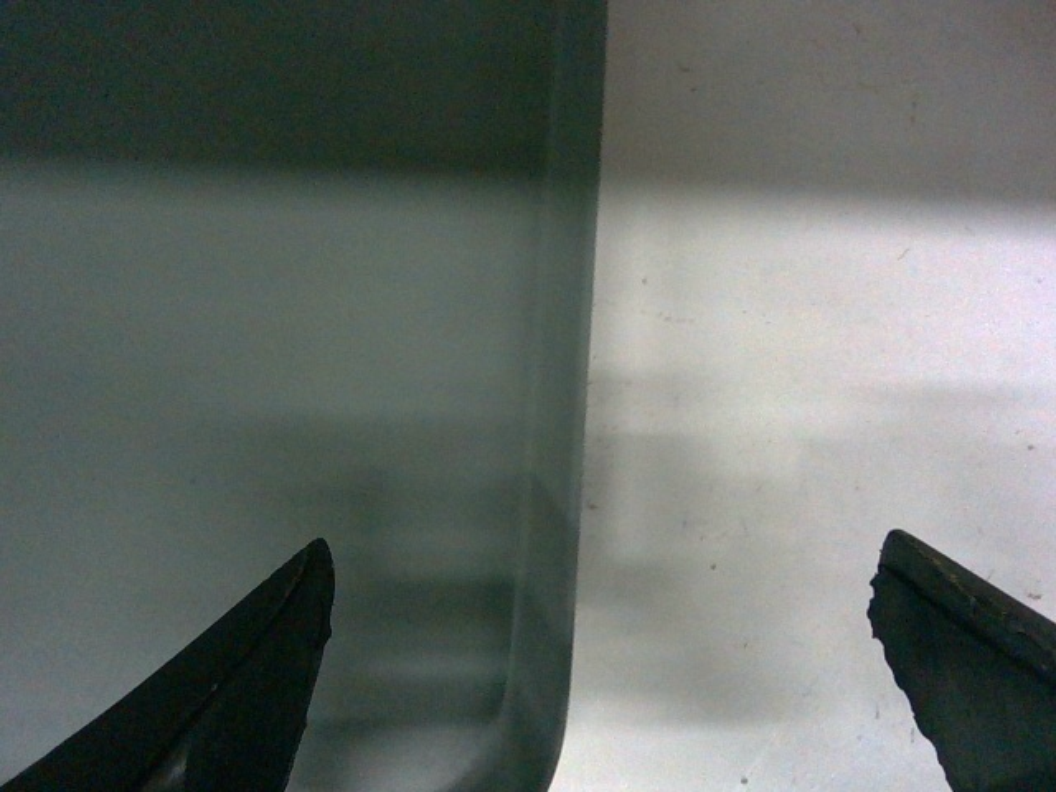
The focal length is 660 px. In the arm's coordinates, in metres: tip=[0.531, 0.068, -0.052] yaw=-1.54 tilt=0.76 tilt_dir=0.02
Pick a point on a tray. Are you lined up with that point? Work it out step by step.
Tray: at (266, 365)
Spot straight below the gripper: (588, 558)
Gap right in the picture ≈ -0.064 m
Gap up in the picture ≈ 0.037 m
Picture right, in the arm's axes = (cos(yaw), sin(yaw)) = (cos(-1.54), sin(-1.54)) = (0.031, -1.000)
Picture up, in the arm's axes = (-sin(yaw), cos(yaw)) = (1.000, 0.031)
Move = gap right · picture right + gap up · picture up = -0.064 · (0.031, -1.000) + 0.037 · (1.000, 0.031) = (0.035, 0.065) m
Target = tip + move = (0.531, 0.068) + (0.035, 0.065) = (0.566, 0.133) m
Length of the move = √(0.035² + 0.065²) = 0.074 m
Lined up (within 0.02 m)? 0.074 ≥ 0.02, so no
